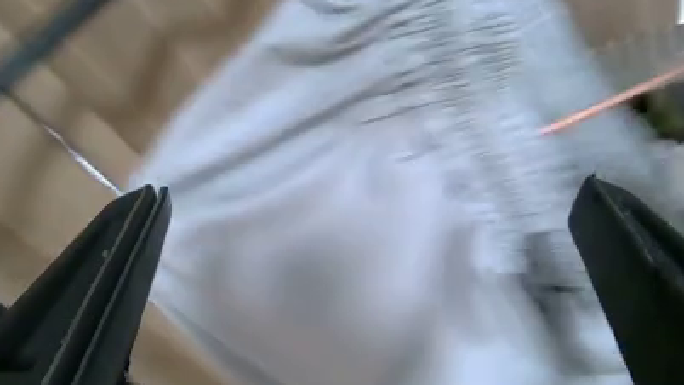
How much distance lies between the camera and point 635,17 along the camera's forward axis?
1.332 metres

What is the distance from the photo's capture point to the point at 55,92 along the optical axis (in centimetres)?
55.3

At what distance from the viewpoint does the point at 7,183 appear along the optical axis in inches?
23.34

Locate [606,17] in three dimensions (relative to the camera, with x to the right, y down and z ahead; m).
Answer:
(0.577, -0.382, 1.250)

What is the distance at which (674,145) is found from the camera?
0.864 m

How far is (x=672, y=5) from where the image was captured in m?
1.431

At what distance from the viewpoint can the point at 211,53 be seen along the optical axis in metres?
0.700

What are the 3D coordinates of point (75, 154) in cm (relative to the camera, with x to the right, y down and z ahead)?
(-29.1, -4.2, 59.7)

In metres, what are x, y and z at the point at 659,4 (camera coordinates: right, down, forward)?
(0.764, -0.454, 1.381)

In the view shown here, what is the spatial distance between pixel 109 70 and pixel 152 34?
7.2 cm

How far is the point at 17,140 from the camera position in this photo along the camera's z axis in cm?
56.7

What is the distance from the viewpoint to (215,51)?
2.322 ft

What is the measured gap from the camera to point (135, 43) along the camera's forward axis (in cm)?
63.5
